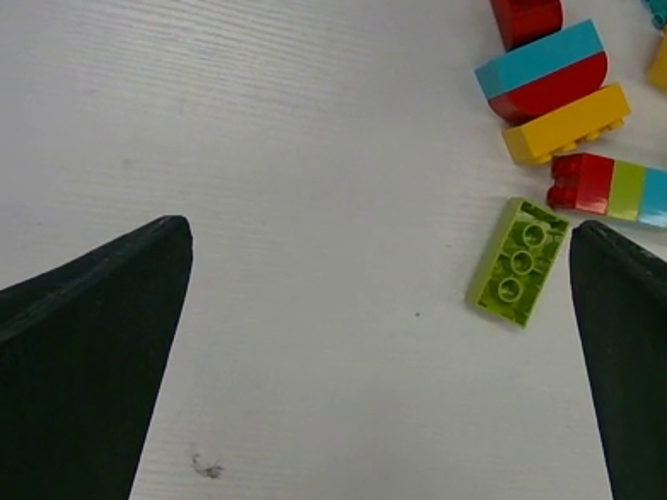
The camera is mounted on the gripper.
Q1. If something struck the green brick at (x=529, y=232) on its right as seen in the photo, would the green brick at (x=529, y=232) move toward the edge or the middle of the frame?
A1. the middle

Q2. Were the yellow brick at (x=601, y=111) exchanged with an item placed at the very middle of the picture, in which direction, left or right, would the item be carried?
A2. right

Q3. Is the statement 'the yellow brick at (x=601, y=111) is to the left of the gripper, as the camera sees it' false or true?
A3. false

